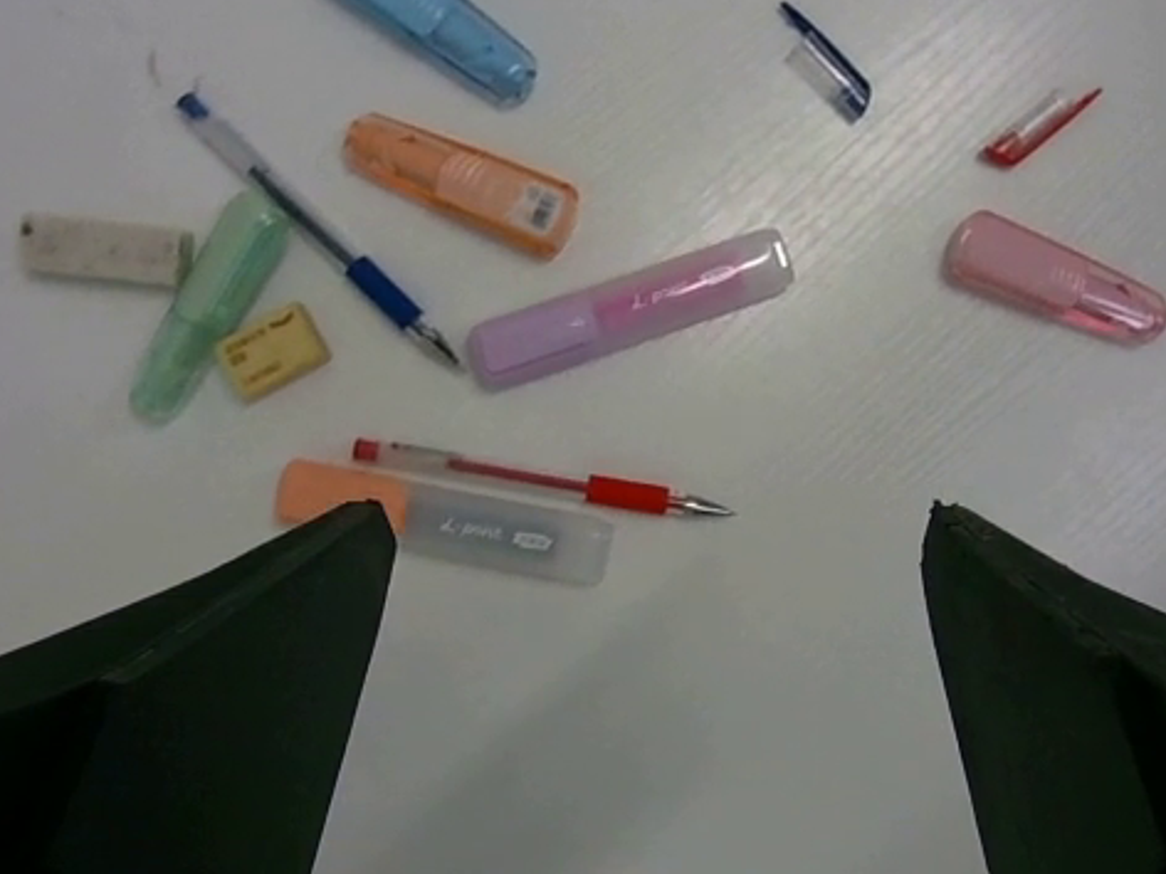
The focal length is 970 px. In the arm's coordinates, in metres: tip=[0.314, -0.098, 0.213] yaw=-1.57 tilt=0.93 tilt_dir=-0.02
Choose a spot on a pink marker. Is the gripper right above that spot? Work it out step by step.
Pink marker: at (564, 332)
Where the gripper would land: (655, 492)
Gap right in the picture: about -0.032 m
Gap up in the picture: about 0.056 m
Picture right, in the arm's axes = (cos(yaw), sin(yaw)) = (cos(-1.57), sin(-1.57)) = (0.001, -1.000)
Picture up, in the arm's axes = (-sin(yaw), cos(yaw)) = (1.000, 0.001)
Move = gap right * picture right + gap up * picture up = -0.032 * (0.001, -1.000) + 0.056 * (1.000, 0.001) = (0.056, 0.032) m
Goal = tip + move = (0.314, -0.098) + (0.056, 0.032) = (0.370, -0.066) m
Length of the move = sqrt(0.056^2 + 0.032^2) = 0.064 m
Lined up (within 0.02 m)? 0.064 >= 0.02, so no
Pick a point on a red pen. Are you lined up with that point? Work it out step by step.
Red pen: at (421, 460)
Where the gripper would land: (655, 492)
Gap right in the picture: about -0.084 m
Gap up in the picture: about 0.012 m
Picture right, in the arm's axes = (cos(yaw), sin(yaw)) = (cos(-1.57), sin(-1.57)) = (0.001, -1.000)
Picture up, in the arm's axes = (-sin(yaw), cos(yaw)) = (1.000, 0.001)
Move = gap right * picture right + gap up * picture up = -0.084 * (0.001, -1.000) + 0.012 * (1.000, 0.001) = (0.012, 0.084) m
Goal = tip + move = (0.314, -0.098) + (0.012, 0.084) = (0.326, -0.014) m
Length of the move = sqrt(0.012^2 + 0.084^2) = 0.085 m
Lined up (within 0.02 m)? 0.085 >= 0.02, so no
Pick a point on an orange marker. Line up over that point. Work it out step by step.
Orange marker: at (470, 183)
Where the gripper would land: (655, 492)
Gap right in the picture: about -0.065 m
Gap up in the picture: about 0.108 m
Picture right, in the arm's axes = (cos(yaw), sin(yaw)) = (cos(-1.57), sin(-1.57)) = (0.001, -1.000)
Picture up, in the arm's axes = (-sin(yaw), cos(yaw)) = (1.000, 0.001)
Move = gap right * picture right + gap up * picture up = -0.065 * (0.001, -1.000) + 0.108 * (1.000, 0.001) = (0.108, 0.065) m
Goal = tip + move = (0.314, -0.098) + (0.108, 0.065) = (0.422, -0.033) m
Length of the move = sqrt(0.108^2 + 0.065^2) = 0.126 m
Lined up before the move (within 0.02 m)? 0.126 >= 0.02, so no
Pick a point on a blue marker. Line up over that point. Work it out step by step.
Blue marker: at (218, 134)
Where the gripper would land: (655, 492)
Gap right in the picture: about -0.155 m
Gap up in the picture: about 0.127 m
Picture right, in the arm's axes = (cos(yaw), sin(yaw)) = (cos(-1.57), sin(-1.57)) = (0.001, -1.000)
Picture up, in the arm's axes = (-sin(yaw), cos(yaw)) = (1.000, 0.001)
Move = gap right * picture right + gap up * picture up = -0.155 * (0.001, -1.000) + 0.127 * (1.000, 0.001) = (0.127, 0.155) m
Goal = tip + move = (0.314, -0.098) + (0.127, 0.155) = (0.441, 0.057) m
Length of the move = sqrt(0.127^2 + 0.155^2) = 0.200 m
Lined up before the move (within 0.02 m)? 0.200 >= 0.02, so no
